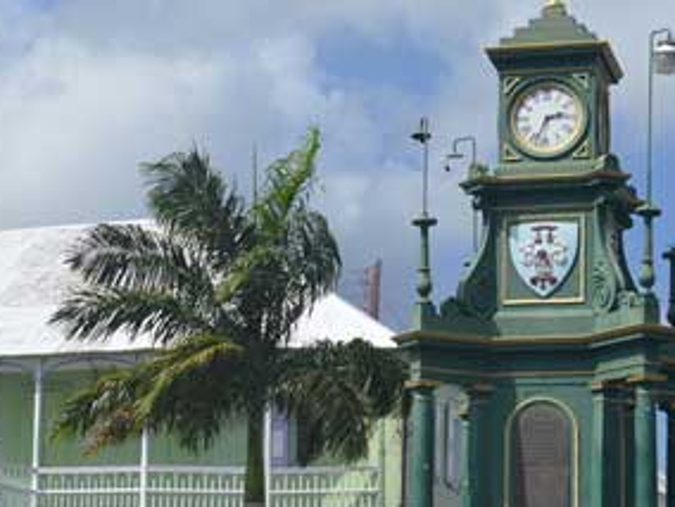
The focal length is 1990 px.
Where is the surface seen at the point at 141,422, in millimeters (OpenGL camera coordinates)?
(-2677, -2302, -27096)

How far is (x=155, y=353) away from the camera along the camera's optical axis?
2832cm

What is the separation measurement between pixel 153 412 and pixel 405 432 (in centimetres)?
576

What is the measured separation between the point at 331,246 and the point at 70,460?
448 inches

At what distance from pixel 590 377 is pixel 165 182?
9.88 metres

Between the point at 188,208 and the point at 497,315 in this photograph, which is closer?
the point at 497,315

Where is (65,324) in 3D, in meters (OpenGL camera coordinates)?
(-4.81, -1.26, -35.10)

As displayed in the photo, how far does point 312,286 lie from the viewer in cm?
2786

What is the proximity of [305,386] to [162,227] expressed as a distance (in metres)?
3.22

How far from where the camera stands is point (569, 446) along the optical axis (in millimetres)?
19182

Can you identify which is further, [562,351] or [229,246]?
[229,246]

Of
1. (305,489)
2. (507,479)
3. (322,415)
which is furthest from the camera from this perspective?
(305,489)

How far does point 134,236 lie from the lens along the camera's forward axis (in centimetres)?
2822

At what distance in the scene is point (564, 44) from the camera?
19.9 m

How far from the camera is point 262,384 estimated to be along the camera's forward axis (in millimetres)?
27471

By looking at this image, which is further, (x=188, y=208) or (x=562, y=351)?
(x=188, y=208)

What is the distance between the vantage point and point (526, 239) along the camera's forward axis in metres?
19.7

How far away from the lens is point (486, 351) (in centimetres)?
1936

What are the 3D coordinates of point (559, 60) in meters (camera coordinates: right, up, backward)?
(2.20, 1.90, -19.95)

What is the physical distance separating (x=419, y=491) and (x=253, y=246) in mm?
8918

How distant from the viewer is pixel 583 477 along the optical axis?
19.0 meters

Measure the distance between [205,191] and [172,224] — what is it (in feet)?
2.18

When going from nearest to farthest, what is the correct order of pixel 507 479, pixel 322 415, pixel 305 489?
pixel 507 479 < pixel 322 415 < pixel 305 489
